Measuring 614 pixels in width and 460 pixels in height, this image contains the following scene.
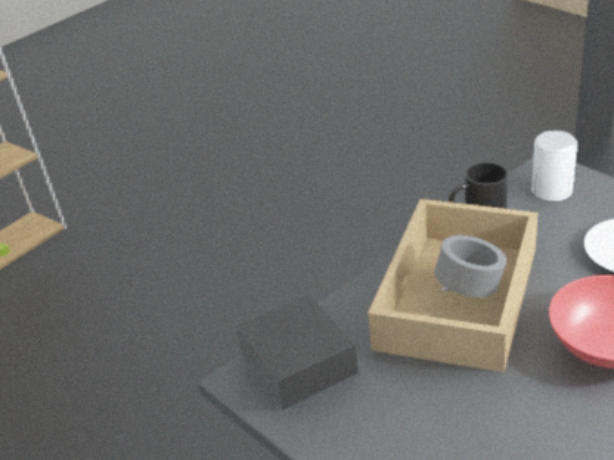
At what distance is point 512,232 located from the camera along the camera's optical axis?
1.37 metres

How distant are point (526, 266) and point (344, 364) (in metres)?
0.33

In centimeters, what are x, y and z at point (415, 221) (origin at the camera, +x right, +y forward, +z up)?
(17.8, 136.0, 1.4)

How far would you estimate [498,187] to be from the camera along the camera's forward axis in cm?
142.7

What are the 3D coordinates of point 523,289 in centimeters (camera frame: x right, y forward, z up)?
(33.9, 127.6, -9.3)

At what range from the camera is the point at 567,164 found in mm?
1445

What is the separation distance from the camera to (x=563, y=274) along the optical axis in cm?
132.3

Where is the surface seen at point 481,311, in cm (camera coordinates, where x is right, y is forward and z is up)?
(27.2, 127.0, -12.7)

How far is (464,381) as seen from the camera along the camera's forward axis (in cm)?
116.0

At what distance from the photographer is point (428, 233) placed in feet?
4.70

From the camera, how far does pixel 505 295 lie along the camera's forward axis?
129.4 centimetres

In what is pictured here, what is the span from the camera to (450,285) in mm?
1223

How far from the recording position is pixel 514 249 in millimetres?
1386
